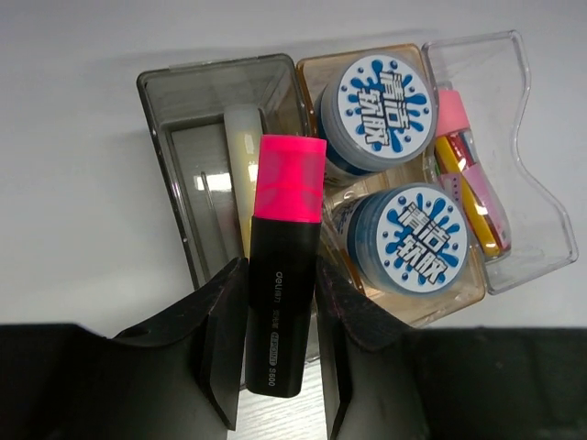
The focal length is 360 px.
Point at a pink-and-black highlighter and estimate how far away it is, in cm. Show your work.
Pixel: (290, 176)
Edges: (271, 395), (293, 136)
Apparent size = sqrt((293 - 271)^2 + (395 - 136)^2) = 260 px
Actual size ≈ 9.9 cm
Distance from the camera = focal length * actual size / apparent size = 360 * 9.9 / 260 = 13.7 cm
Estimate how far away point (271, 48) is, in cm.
25.9
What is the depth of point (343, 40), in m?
0.28
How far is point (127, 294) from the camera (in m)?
0.22
